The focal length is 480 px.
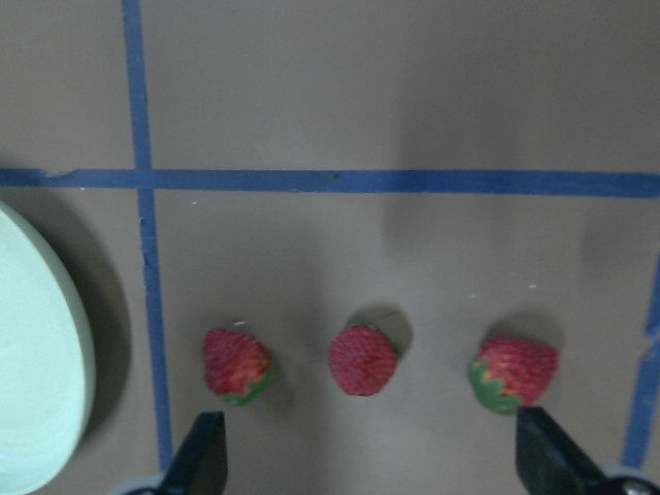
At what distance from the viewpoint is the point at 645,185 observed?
18.3 centimetres

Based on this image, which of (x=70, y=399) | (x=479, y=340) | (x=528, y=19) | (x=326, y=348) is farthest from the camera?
(x=70, y=399)

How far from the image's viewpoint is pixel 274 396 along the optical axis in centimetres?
24.7

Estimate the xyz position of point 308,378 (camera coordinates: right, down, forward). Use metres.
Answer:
(-0.011, 0.065, 0.239)

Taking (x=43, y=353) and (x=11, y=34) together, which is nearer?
(x=11, y=34)

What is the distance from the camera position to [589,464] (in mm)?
112

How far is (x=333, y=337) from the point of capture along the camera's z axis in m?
0.231

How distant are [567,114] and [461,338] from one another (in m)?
0.102

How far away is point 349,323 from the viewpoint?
227mm

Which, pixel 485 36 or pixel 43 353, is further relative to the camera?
pixel 43 353

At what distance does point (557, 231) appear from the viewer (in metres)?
0.195

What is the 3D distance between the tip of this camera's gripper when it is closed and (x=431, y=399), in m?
0.074

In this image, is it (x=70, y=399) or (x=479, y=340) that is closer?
(x=479, y=340)

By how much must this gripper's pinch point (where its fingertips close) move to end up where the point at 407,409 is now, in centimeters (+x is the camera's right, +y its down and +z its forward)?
(2.4, 1.9, 6.8)

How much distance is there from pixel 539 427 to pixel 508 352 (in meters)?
0.062

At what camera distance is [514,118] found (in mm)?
190

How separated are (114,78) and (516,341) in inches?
8.61

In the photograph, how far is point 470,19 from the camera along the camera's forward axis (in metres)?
0.186

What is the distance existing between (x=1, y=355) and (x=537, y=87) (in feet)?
1.037

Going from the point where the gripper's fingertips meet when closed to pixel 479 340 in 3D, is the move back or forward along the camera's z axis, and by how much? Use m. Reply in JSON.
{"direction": "forward", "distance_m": 0.052}

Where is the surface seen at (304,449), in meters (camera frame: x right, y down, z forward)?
(-0.014, 0.104, 0.248)

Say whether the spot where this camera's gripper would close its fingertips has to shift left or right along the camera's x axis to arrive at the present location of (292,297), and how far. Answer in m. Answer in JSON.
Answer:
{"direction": "left", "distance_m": 0.031}

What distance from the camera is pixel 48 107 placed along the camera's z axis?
24.4 cm

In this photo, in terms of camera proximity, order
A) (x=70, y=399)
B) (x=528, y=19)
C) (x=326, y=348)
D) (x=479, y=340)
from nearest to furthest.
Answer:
(x=528, y=19) < (x=479, y=340) < (x=326, y=348) < (x=70, y=399)

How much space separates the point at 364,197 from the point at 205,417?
114 millimetres

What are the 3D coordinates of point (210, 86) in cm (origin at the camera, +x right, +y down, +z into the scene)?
(-5.5, -7.5, 21.9)

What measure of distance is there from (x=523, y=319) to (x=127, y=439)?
0.228 metres
